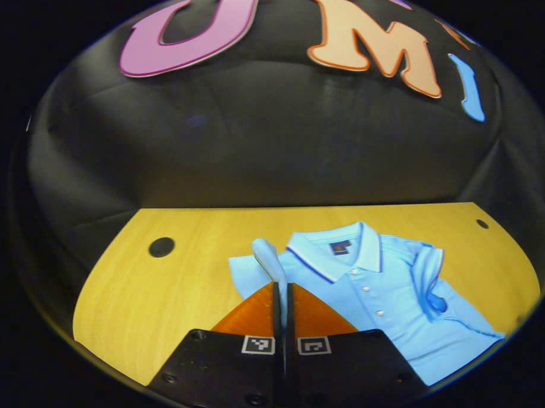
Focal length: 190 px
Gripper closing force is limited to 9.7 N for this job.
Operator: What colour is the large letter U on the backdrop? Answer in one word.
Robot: Pink
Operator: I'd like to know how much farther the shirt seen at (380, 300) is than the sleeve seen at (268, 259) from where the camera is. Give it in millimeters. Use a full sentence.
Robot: Subtracting the depth of the sleeve seen at (268, 259) from that of the shirt seen at (380, 300) gives 34 mm.
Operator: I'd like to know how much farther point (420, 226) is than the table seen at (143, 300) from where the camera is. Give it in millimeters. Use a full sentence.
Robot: From the viewpoint, point (420, 226) is farther than the table seen at (143, 300) by approximately 139 mm.
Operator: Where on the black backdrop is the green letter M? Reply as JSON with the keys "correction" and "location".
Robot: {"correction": "the letter M is orange, not green", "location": "near the top, right of the U"}
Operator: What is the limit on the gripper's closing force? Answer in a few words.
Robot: 9.7 N
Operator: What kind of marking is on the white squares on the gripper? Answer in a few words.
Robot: Black-and-white square tag patterns
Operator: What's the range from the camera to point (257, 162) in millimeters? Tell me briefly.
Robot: The camera is separated from point (257, 162) by 339 mm.
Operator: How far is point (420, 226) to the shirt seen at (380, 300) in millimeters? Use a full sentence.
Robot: The direct distance between point (420, 226) and the shirt seen at (380, 300) works out to 253 mm.
